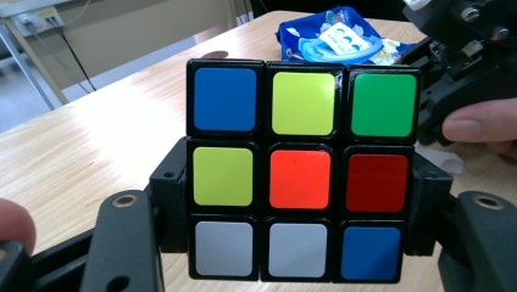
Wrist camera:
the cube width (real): 0.016 meters
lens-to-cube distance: 0.070 meters
